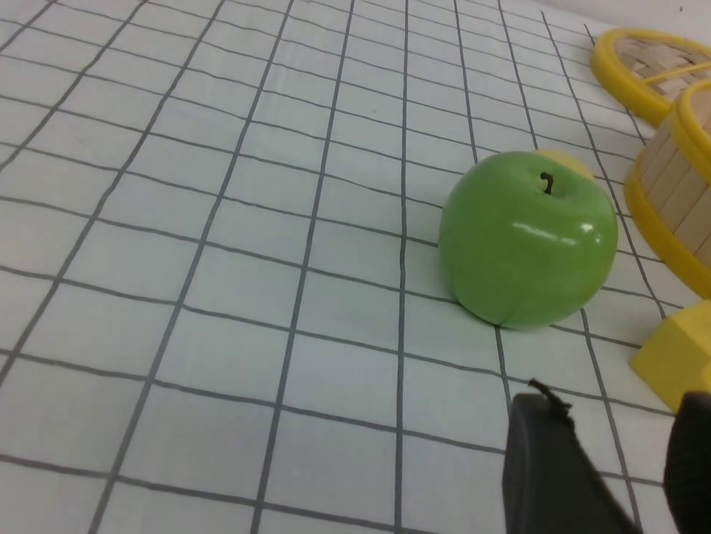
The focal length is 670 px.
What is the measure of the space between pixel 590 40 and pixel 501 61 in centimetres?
15.9

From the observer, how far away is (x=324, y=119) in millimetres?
428

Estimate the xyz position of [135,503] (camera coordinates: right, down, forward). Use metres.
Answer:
(-0.072, 0.077, 0.218)

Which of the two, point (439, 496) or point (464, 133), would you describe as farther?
point (464, 133)

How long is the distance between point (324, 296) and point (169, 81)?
0.192m

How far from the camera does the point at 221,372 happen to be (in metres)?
0.264

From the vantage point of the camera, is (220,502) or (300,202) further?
(300,202)

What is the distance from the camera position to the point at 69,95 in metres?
0.375

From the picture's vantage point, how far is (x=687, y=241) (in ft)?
1.293

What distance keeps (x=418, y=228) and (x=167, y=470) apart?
0.640 feet

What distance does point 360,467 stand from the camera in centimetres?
25.0

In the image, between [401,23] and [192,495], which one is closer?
[192,495]

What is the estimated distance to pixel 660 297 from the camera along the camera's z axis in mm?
382

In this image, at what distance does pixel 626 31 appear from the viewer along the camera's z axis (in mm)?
654

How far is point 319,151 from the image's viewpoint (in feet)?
1.313

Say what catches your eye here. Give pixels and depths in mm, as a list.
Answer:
- yellow cube (693,357): 303 mm

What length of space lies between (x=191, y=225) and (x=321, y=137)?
0.403ft

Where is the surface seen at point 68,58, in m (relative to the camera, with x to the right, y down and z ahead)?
(-0.170, -0.123, 0.402)
